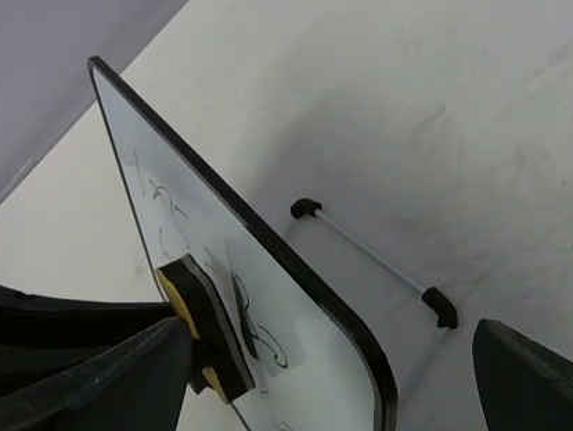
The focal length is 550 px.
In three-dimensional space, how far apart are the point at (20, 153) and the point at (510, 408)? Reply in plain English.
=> About 894 mm, straight-line.
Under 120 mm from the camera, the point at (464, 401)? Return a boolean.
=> False
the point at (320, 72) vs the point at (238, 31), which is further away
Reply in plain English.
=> Farther: the point at (238, 31)
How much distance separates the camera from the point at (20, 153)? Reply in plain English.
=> It's about 869 mm away.
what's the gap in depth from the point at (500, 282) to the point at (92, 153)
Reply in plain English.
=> Just about 417 mm.
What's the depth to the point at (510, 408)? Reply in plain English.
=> Approximately 109 mm.
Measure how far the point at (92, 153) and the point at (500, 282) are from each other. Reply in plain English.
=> I get 558 mm.
